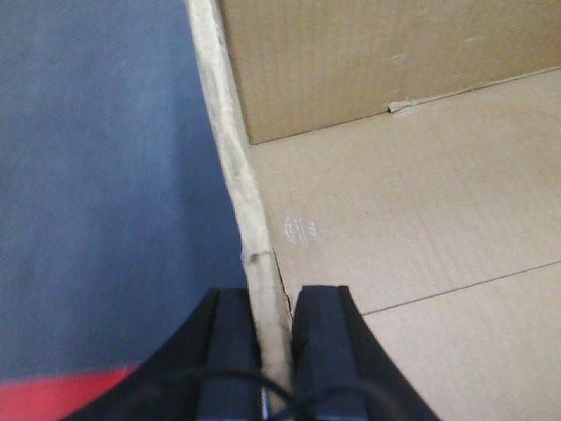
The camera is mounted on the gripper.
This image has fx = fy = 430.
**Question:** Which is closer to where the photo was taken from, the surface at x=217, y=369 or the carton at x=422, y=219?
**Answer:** The surface at x=217, y=369 is closer to the camera.

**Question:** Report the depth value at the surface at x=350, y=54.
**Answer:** Its depth is about 28.3 centimetres.

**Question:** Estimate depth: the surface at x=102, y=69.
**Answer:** That's 55.6 centimetres.

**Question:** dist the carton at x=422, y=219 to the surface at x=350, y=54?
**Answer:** Roughly 12.4 centimetres.

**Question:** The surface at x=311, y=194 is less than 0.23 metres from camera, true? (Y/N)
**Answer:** N.

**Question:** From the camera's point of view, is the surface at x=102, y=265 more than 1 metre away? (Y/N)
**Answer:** N.

